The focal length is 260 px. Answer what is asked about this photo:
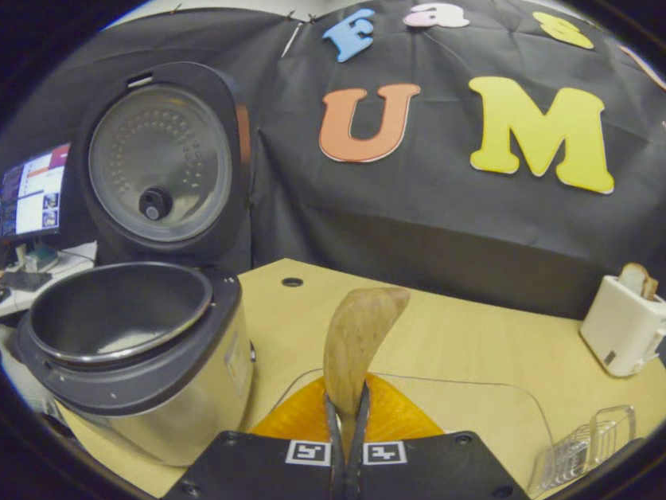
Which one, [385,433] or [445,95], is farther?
[445,95]

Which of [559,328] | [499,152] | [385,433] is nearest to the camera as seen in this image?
[385,433]

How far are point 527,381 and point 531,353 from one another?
9.0 centimetres

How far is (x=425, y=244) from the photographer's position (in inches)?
25.51

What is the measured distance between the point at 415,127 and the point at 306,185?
40.6 centimetres

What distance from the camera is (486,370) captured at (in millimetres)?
293

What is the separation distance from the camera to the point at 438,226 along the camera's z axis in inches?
24.19

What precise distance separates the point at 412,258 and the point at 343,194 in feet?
0.97

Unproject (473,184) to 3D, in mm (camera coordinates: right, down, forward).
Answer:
(329, -187, 547)

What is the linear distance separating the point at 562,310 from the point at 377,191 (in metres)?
0.62

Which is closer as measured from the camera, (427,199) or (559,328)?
(559,328)

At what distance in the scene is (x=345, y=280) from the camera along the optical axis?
0.65m

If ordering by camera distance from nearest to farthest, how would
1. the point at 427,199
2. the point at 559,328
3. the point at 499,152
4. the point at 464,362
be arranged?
1. the point at 464,362
2. the point at 559,328
3. the point at 499,152
4. the point at 427,199

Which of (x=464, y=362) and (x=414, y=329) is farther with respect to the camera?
(x=414, y=329)

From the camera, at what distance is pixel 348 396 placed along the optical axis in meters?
0.10

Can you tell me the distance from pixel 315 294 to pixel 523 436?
487 mm

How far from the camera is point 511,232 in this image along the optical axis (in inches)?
19.79

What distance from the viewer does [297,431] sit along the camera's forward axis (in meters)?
0.07

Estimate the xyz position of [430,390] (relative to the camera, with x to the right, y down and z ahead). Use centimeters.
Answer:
(12.2, 19.6, 26.8)

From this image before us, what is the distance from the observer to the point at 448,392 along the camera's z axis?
261 mm

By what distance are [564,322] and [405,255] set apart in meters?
0.47

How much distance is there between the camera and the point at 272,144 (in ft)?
3.05

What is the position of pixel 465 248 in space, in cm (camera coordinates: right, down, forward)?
(32.1, -1.3, 58.2)
